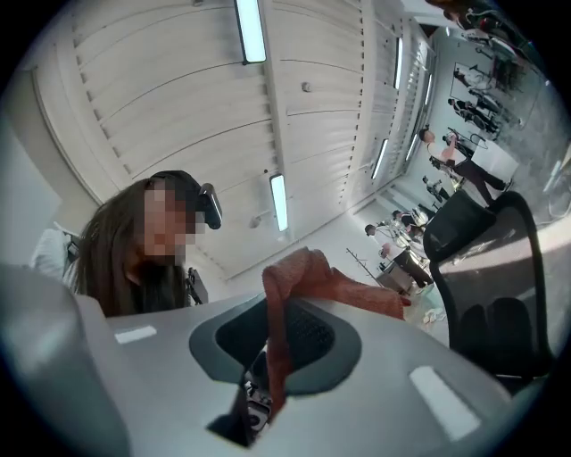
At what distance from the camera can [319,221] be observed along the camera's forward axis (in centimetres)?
393.7

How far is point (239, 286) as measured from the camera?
308.5 cm

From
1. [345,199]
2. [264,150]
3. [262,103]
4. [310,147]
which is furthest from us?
[345,199]

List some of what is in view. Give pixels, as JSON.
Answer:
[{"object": "cloth", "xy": [330, 286]}]

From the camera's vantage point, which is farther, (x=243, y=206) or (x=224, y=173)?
(x=243, y=206)

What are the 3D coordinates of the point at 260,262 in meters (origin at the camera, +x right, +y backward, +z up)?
(-0.594, -3.491, -1.010)

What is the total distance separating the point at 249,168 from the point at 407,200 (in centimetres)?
592.9

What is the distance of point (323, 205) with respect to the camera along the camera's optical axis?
3578mm

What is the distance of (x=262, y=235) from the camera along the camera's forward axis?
119.64 inches

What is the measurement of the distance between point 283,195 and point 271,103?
1.26 metres

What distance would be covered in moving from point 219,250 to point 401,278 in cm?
394.7

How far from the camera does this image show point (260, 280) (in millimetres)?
3145

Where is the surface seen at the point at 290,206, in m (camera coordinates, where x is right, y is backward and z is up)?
(0.154, -2.575, 0.354)

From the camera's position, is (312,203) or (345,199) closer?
(312,203)

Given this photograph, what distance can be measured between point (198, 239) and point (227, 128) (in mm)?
1841

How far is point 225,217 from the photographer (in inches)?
86.11

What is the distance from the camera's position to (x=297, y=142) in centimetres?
195.0

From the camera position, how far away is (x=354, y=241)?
136.97 inches
